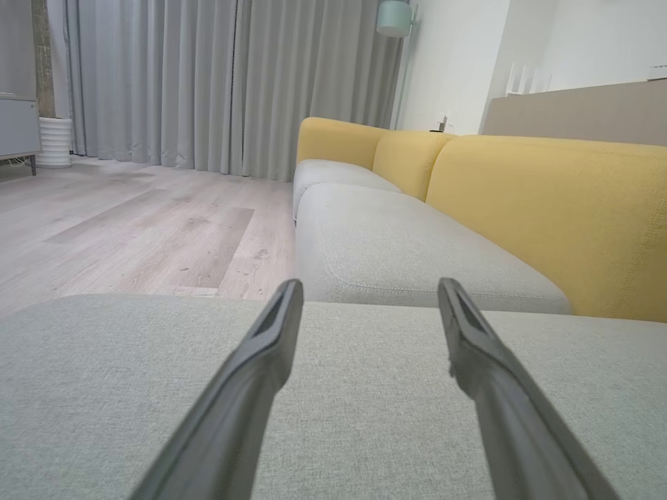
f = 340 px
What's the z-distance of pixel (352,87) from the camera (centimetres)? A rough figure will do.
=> roughly 344 cm
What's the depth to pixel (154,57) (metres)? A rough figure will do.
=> roughly 3.19 m
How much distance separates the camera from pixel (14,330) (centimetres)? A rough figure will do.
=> roughly 33 cm
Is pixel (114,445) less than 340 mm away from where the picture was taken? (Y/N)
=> Y
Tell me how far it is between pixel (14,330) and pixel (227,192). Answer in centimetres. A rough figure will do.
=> roughly 252 cm
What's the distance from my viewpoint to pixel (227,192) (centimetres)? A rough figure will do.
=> roughly 275 cm
